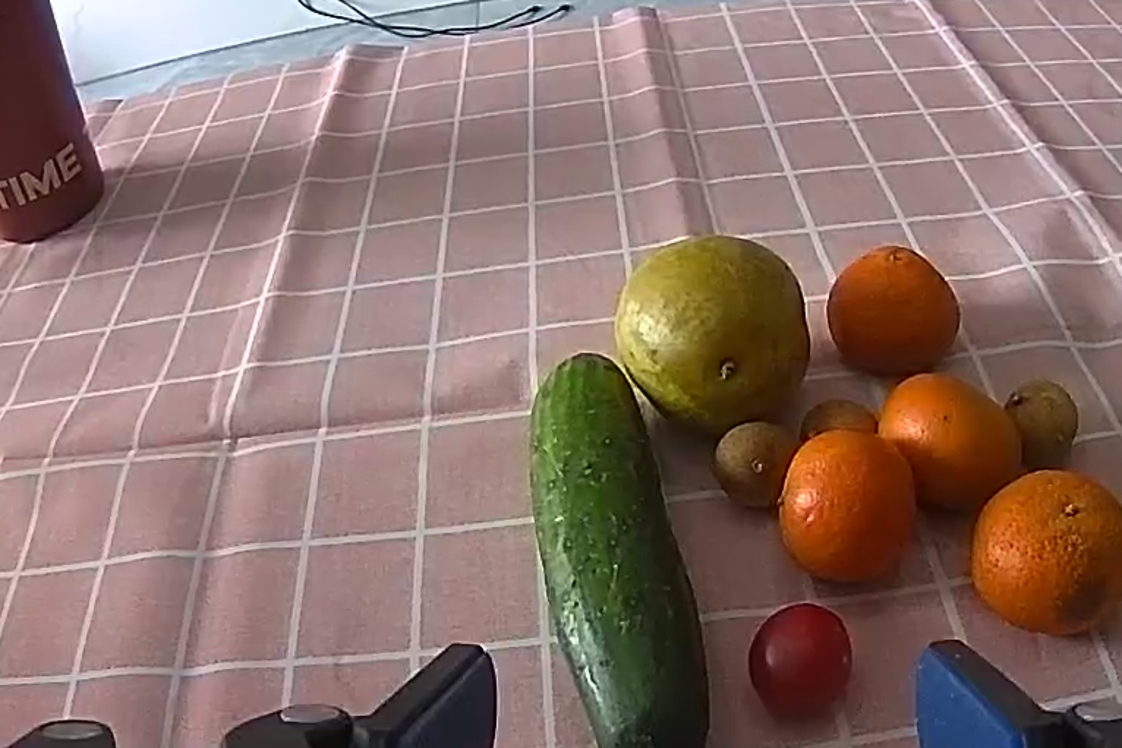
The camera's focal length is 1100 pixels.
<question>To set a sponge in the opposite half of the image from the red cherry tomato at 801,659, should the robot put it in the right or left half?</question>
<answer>left</answer>
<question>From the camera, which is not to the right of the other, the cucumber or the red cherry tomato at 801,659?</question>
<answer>the cucumber</answer>
